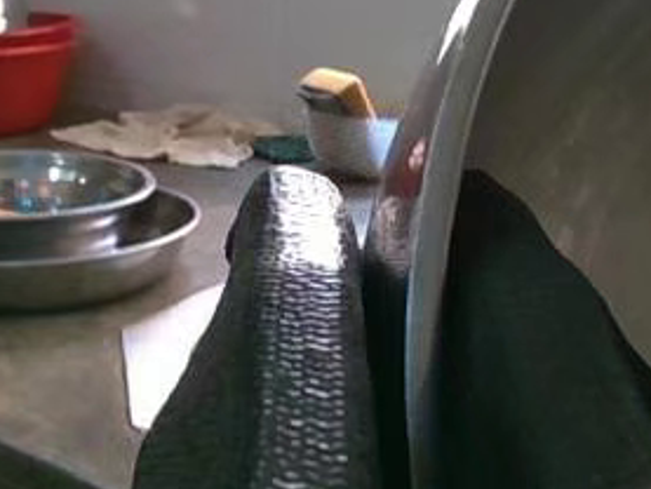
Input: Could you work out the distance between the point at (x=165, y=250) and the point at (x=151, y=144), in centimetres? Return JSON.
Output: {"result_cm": 38.8}
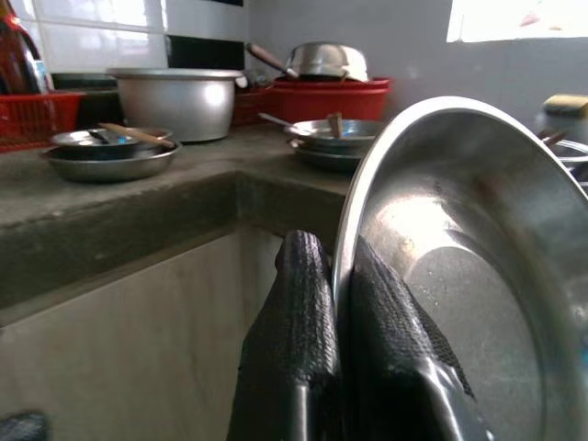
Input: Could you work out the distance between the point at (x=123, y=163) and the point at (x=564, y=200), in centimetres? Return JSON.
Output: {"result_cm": 39.0}
